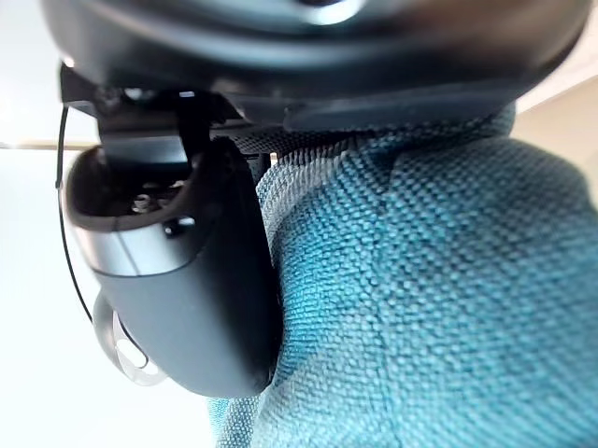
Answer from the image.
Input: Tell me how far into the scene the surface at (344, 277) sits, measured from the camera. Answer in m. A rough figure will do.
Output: 0.06 metres
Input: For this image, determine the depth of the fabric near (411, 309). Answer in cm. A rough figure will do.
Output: 6 centimetres
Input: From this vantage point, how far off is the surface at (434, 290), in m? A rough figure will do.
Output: 0.05 metres
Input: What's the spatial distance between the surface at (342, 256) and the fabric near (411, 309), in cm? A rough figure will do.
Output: 2 centimetres
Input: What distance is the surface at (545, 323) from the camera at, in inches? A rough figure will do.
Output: 2 inches
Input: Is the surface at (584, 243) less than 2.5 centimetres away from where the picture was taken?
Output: no
